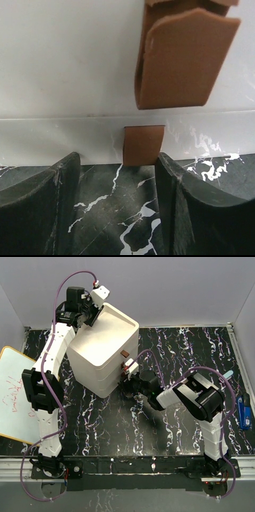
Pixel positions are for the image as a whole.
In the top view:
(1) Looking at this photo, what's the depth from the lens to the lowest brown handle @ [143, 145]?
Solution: ~12.6 centimetres
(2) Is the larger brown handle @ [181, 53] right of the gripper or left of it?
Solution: Right
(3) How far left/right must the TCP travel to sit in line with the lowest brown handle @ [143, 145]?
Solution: Right by 1.6 centimetres
